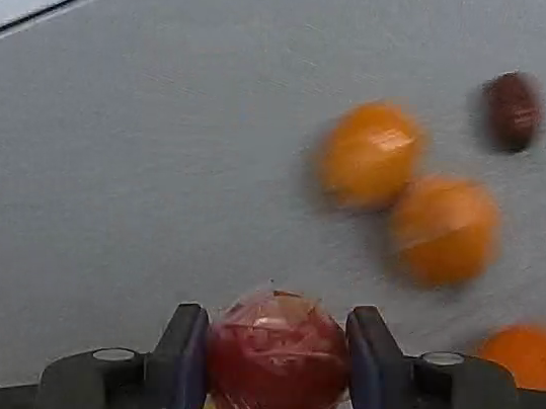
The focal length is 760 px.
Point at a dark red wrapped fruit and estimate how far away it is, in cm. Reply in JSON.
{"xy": [277, 361], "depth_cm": 12.7}
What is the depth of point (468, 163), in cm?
28.2
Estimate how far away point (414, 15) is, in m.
0.319
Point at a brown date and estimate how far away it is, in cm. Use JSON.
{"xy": [513, 110], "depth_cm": 27.7}
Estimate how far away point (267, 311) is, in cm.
13.5
